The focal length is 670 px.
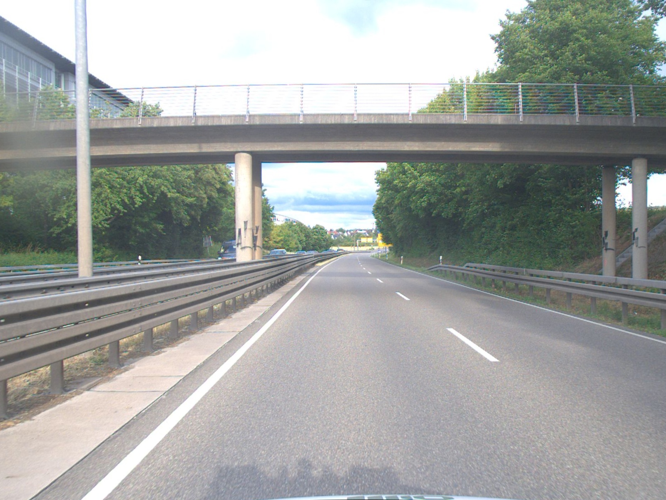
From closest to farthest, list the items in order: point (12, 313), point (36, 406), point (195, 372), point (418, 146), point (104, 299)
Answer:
point (12, 313) < point (36, 406) < point (104, 299) < point (195, 372) < point (418, 146)

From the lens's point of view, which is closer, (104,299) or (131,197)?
(104,299)

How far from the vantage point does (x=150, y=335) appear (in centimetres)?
1008

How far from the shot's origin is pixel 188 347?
10.7m

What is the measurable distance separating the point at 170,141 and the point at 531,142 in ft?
41.1

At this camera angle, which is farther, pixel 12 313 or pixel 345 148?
pixel 345 148

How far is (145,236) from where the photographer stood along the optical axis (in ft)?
181

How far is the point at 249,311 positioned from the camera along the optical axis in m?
16.6

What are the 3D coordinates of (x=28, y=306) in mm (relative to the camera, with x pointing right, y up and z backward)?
(-2677, -477, -6058)

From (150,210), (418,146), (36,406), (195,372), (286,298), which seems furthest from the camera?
(150,210)

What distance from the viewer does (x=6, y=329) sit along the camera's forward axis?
572 centimetres

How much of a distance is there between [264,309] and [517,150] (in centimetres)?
1106

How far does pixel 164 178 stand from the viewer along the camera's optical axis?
1873 inches

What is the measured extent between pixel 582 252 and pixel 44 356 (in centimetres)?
2920

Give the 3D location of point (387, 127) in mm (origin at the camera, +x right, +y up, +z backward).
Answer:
(1824, 3889, -22280)

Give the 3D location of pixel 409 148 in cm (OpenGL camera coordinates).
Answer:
(267, 336, -2331)

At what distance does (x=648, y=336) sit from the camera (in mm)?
12046

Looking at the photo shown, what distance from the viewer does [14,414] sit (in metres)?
6.40

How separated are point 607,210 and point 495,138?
1046 cm

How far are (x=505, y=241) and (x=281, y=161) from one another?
21.2m

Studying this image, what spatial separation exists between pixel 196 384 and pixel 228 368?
37.0 inches

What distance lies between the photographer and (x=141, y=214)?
173ft
